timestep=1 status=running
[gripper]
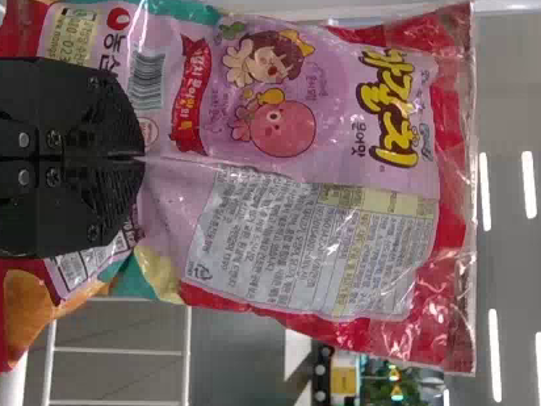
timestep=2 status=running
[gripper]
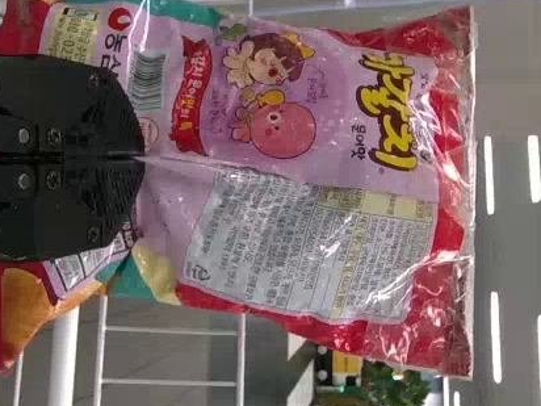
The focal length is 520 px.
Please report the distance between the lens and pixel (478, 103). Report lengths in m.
~1.456 meters
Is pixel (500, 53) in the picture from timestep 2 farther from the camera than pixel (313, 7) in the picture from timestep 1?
yes
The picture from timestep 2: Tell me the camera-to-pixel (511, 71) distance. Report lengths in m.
~1.216 meters
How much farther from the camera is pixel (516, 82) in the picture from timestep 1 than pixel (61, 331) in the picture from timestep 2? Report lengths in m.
0.926 meters
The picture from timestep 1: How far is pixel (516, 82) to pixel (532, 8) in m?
~1.070 meters
